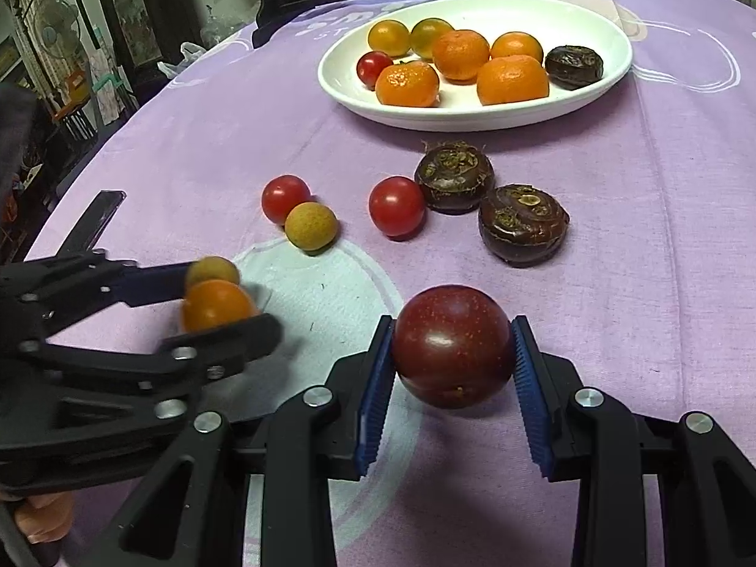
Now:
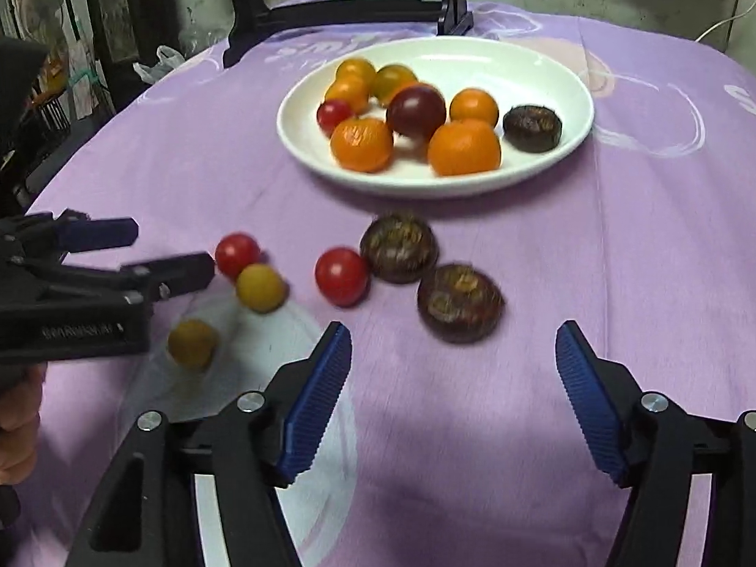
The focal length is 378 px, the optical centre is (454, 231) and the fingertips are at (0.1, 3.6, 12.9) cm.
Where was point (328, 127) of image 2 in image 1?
[370, 79]
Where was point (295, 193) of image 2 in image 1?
[340, 141]
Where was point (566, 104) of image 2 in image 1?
[605, 44]
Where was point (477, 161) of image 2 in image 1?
[527, 90]
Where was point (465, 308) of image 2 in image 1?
[531, 223]
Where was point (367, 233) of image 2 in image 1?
[422, 163]
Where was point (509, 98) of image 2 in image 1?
[549, 39]
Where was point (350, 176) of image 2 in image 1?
[401, 110]
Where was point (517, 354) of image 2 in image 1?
[585, 271]
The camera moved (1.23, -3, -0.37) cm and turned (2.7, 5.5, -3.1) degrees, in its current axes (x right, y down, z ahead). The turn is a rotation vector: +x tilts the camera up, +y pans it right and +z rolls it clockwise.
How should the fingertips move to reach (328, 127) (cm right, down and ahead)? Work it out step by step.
Match in image 1: (370, 79)
Lens distortion: too large to triangulate
Estimated depth: about 27.4 cm
Right of the camera: about -9.8 cm
Down from the camera: about -8.0 cm
From the fingertips = (right, down, depth) - fingertips = (-9.8, -8.0, 27.4) - (0.1, 3.6, 12.9) = (-9.9, -11.6, 14.5) cm
Between the fingers? no
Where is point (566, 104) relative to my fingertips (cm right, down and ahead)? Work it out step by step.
Match in image 1: (605, 44)
Lens distortion: too large to triangulate
Estimated depth: about 29.8 cm
Right of the camera: about 9.5 cm
Down from the camera: about -10.8 cm
From the fingertips = (right, down, depth) - fingertips = (9.5, -10.8, 29.8) - (0.1, 3.6, 12.9) = (9.4, -14.4, 16.9) cm
Between the fingers? no
